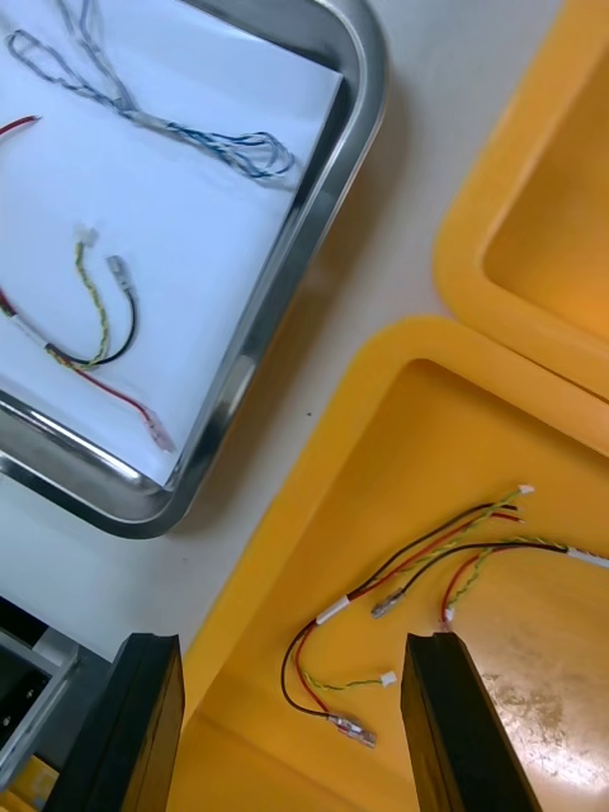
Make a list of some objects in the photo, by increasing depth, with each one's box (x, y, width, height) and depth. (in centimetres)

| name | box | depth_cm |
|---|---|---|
| yellow plastic tray | [436, 0, 173, 398] | 21.3 |
| wire harness | [6, 0, 290, 180] | 22.1 |
| white paper sheet | [0, 0, 340, 483] | 23.5 |
| yellow plastic tray | [170, 318, 439, 494] | 23.9 |
| wire harness | [0, 115, 175, 337] | 24.7 |
| wire harness | [280, 485, 329, 262] | 25.5 |
| metal tray | [0, 0, 387, 538] | 26.2 |

